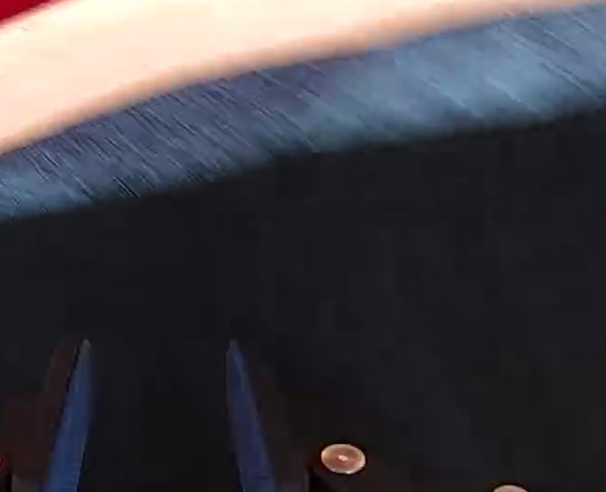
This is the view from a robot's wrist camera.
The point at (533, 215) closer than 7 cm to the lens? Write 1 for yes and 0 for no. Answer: 0
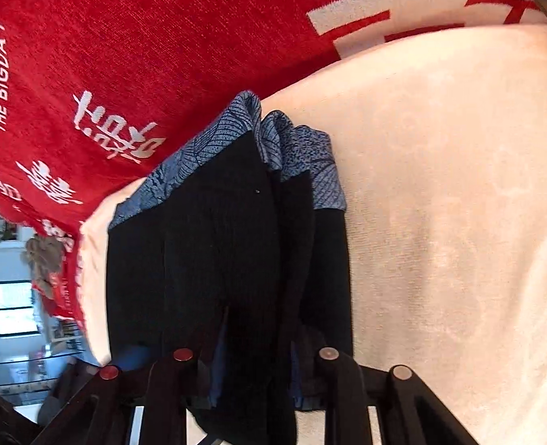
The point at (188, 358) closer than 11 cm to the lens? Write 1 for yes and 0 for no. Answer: 1
